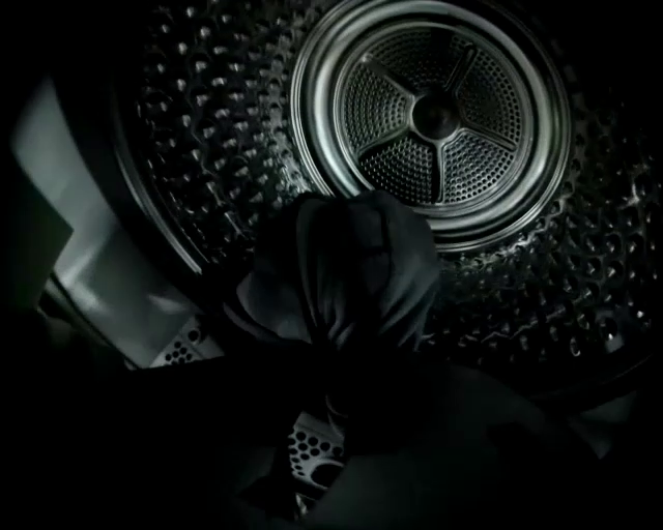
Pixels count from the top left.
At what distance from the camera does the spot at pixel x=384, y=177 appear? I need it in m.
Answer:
About 0.332 m
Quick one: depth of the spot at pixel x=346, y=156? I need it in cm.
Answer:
About 33.0 cm
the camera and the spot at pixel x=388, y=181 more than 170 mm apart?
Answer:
Yes
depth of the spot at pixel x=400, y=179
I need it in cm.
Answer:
About 31.9 cm
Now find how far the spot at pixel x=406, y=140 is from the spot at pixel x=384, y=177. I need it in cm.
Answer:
About 9.7 cm
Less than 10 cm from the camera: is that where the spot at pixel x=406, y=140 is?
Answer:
No
